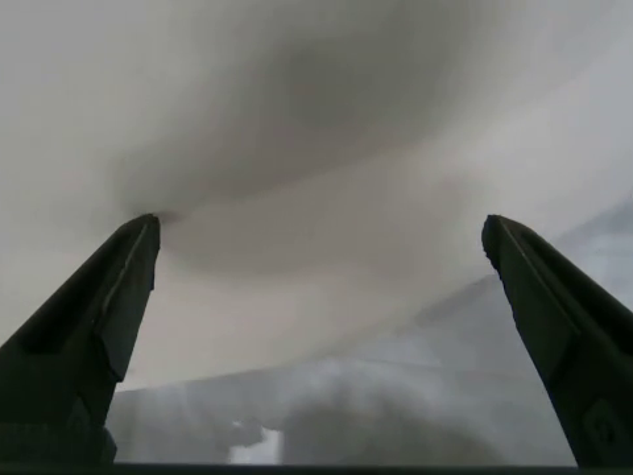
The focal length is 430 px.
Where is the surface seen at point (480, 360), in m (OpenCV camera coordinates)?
(0.234, 0.178, 0.637)

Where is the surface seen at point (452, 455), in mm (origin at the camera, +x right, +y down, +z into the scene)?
(192, 309, 623)

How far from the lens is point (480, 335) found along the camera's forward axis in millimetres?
643

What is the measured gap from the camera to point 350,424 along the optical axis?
702mm

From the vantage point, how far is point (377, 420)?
2.243ft

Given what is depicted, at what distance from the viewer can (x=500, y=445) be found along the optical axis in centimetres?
60.4

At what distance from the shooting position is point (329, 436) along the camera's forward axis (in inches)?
28.05

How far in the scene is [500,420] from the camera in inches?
24.03

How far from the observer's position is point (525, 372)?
0.609 metres

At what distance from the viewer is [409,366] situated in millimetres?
679

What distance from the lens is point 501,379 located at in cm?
62.1

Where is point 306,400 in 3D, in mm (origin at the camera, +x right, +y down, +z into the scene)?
(-19, 280, 745)
